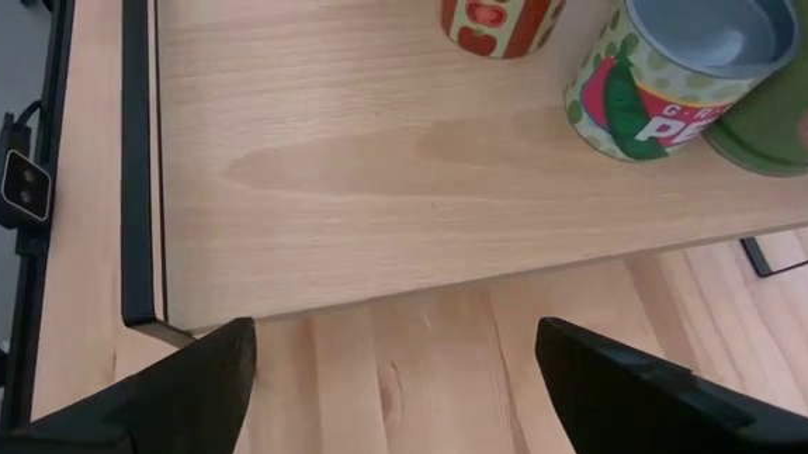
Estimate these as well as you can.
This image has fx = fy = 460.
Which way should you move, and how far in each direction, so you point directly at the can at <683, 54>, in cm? right: 11.1, then up: 6.7
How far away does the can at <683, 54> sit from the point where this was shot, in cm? 17.1
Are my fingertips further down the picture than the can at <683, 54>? yes
